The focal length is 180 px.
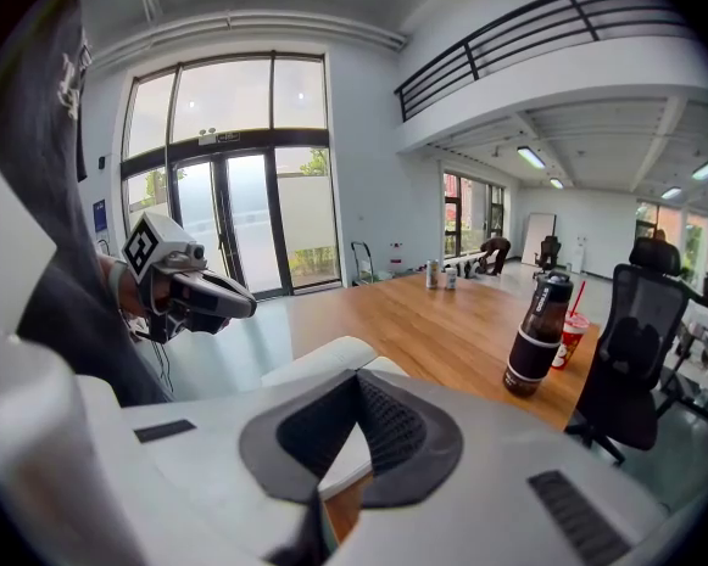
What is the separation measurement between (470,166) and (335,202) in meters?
3.573

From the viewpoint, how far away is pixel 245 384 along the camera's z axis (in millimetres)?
1363

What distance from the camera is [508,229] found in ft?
15.626

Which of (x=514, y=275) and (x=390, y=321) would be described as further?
(x=514, y=275)

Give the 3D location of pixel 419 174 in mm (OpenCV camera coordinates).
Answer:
(1269, -2105, 3146)

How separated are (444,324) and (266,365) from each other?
1669mm

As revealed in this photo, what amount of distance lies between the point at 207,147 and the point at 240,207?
1106 millimetres

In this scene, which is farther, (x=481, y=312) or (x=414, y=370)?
(x=481, y=312)

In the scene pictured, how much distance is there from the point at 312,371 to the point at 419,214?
11.840 feet

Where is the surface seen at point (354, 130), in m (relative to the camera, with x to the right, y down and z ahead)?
(-0.008, -2.506, 2.515)

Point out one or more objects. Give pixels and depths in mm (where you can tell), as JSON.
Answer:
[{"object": "book", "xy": [327, 359], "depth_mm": 426}, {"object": "red cup", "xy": [568, 338]}]

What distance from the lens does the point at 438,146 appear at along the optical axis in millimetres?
3119

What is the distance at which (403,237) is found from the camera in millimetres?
3327

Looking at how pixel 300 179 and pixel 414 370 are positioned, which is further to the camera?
pixel 300 179

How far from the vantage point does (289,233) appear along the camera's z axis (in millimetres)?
2929

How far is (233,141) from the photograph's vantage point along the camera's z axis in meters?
2.100

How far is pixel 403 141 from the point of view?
8.767 ft

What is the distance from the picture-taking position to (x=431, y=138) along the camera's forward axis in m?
2.246
